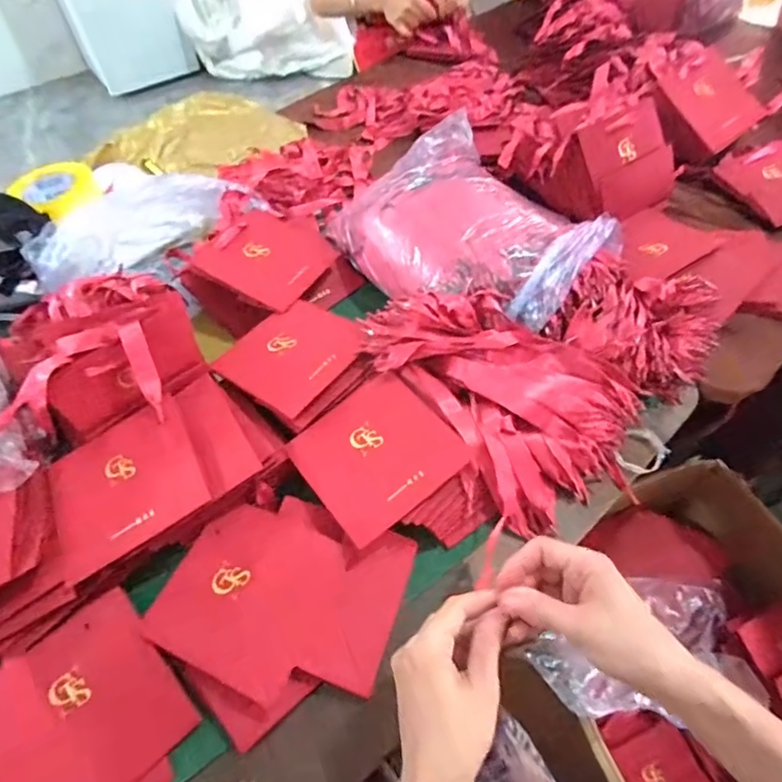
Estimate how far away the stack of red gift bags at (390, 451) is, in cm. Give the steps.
Opposite edges: (319, 500), (435, 412)
Actual size ≈ 14.6 cm
Apparent size = sqrt((435 - 319)^2 + (500 - 412)^2) = 146 px
Focal length ≈ 530 px
Distance = focal length * actual size / apparent size = 530 * 14.6 / 146 = 53.0 cm
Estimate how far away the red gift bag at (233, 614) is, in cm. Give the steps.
Opposite edges: (309, 506), (197, 670)
Actual size ≈ 17.8 cm
Apparent size = sqrt((309 - 197)^2 + (670 - 506)^2) = 199 px
Distance = focal length * actual size / apparent size = 530 * 17.8 / 199 = 47.4 cm
